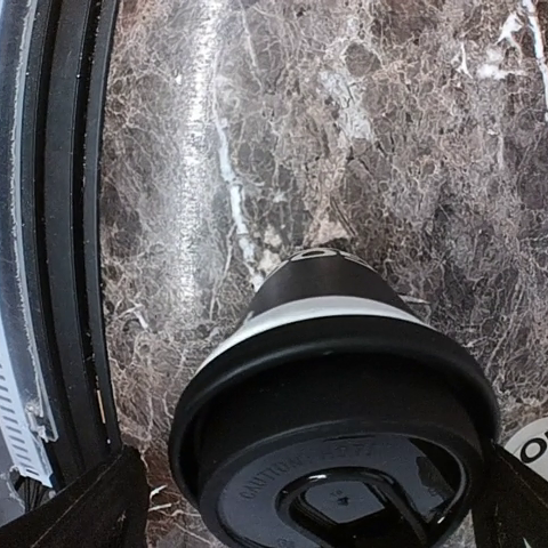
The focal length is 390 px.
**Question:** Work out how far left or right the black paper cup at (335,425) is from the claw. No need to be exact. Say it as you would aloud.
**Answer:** Right by five millimetres.

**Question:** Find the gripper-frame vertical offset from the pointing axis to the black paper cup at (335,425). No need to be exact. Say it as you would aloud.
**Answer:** Up by thirty-three millimetres.

